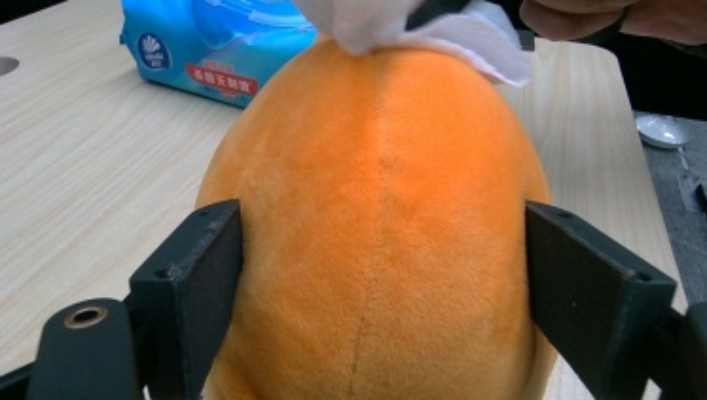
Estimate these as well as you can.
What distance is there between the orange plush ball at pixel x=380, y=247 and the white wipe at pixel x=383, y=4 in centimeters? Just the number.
6.4

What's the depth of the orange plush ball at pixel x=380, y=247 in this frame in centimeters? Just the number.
7.2

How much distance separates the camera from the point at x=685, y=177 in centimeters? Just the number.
130.3

